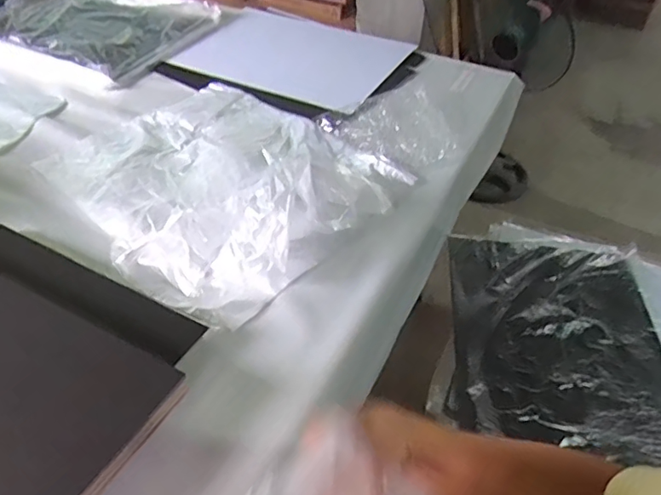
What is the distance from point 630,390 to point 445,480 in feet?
2.230

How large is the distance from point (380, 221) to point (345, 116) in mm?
269

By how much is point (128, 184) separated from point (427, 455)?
0.676m

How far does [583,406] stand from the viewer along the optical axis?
871 mm

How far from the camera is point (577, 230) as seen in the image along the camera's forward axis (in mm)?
2221

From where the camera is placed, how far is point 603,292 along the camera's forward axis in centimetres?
103.9

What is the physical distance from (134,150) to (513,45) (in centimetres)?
140.6

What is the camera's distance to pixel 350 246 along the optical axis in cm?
79.2

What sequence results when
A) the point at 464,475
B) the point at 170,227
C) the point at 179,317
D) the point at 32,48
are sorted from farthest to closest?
the point at 32,48 → the point at 170,227 → the point at 179,317 → the point at 464,475

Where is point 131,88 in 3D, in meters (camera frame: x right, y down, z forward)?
(-0.406, -0.326, 1.103)

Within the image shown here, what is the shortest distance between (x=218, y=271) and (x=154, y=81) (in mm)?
586

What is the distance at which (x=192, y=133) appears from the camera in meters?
0.983

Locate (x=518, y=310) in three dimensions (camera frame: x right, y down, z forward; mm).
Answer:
(349, 118, 1005)

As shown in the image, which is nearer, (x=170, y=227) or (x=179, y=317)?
(x=179, y=317)

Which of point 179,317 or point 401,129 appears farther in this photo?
point 401,129

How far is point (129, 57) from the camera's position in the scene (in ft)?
3.763

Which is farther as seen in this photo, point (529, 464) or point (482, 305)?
point (482, 305)

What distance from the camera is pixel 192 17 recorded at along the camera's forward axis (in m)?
1.274

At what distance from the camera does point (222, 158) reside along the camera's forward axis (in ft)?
2.997

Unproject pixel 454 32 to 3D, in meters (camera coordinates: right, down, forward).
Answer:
(0.564, -0.979, 2.459)

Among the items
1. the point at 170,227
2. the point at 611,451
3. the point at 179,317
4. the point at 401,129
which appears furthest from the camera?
the point at 401,129

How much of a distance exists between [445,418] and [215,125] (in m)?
0.652

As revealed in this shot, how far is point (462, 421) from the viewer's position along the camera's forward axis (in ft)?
2.821
